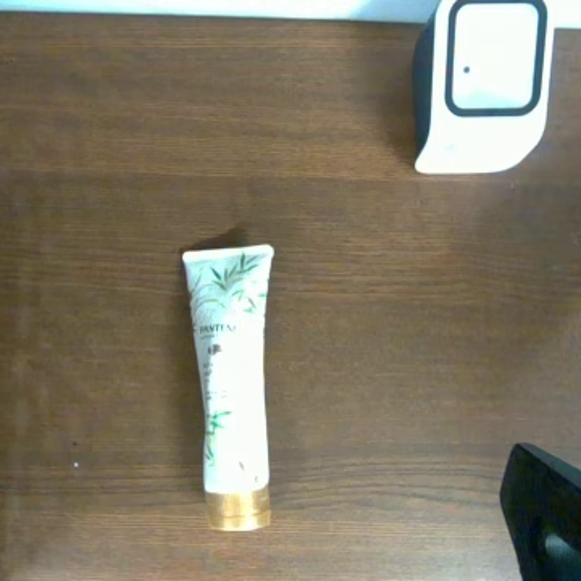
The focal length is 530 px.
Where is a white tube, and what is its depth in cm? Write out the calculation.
Location: (233, 380)
Opposite edges: (228, 250), (253, 528)
Span in the image = √((253 - 228)² + (528 - 250)²) = 279 px
Physical span ≈ 21.0 cm
Distance = focal length × physical span / span in the image = 530 × 21.0 / 279 = 39.9 cm
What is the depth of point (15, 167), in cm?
44.9
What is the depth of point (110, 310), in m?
0.436
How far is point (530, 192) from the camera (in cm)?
45.6
